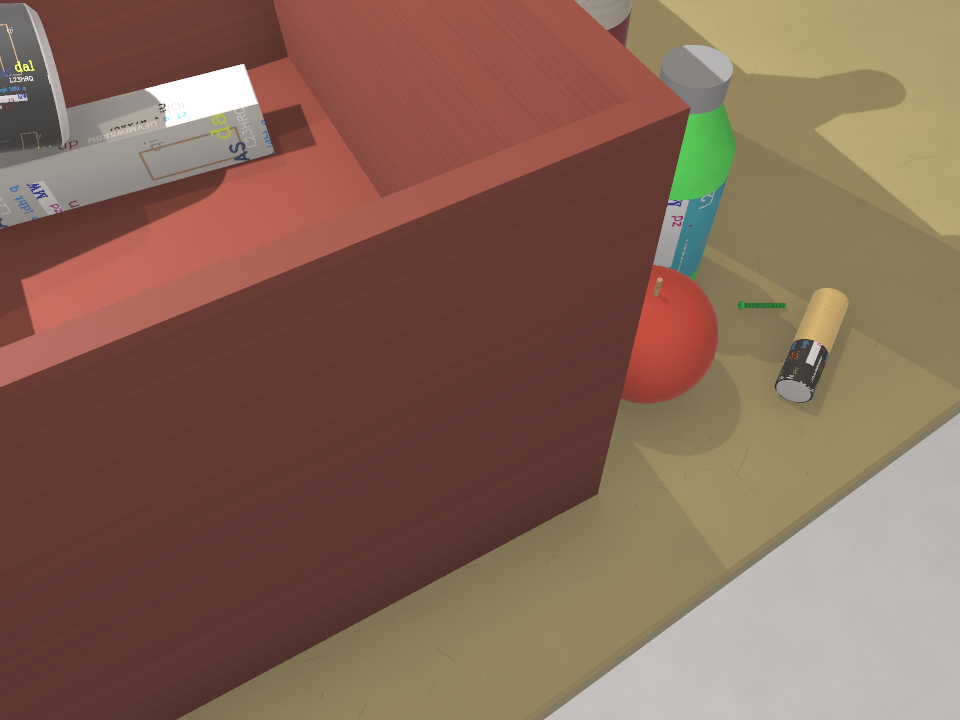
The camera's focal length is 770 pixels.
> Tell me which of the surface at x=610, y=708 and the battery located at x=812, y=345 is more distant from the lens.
the surface at x=610, y=708
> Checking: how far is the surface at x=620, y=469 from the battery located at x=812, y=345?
116 mm
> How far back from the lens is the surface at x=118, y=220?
465 mm
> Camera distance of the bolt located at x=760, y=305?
415 mm
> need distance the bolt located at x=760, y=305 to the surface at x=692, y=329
94 mm
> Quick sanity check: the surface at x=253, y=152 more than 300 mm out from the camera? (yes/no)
yes
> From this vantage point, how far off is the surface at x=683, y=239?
380 mm
